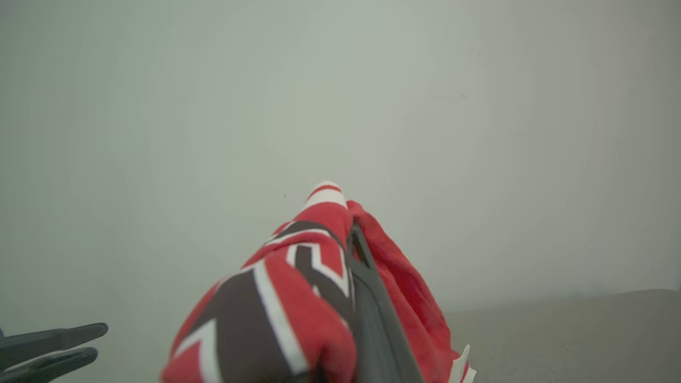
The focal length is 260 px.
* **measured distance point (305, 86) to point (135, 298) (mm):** 642
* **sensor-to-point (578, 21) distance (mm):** 572
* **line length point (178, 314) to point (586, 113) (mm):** 1147
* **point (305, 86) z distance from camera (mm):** 576
